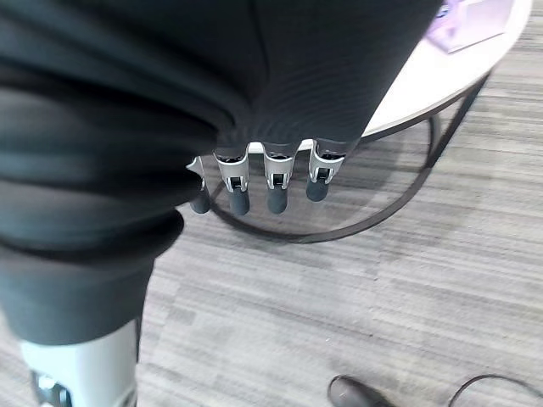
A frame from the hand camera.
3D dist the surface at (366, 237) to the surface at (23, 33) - 66.1 cm
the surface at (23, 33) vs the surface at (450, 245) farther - the surface at (450, 245)
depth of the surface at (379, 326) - 56.0 cm
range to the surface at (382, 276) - 59.0 cm
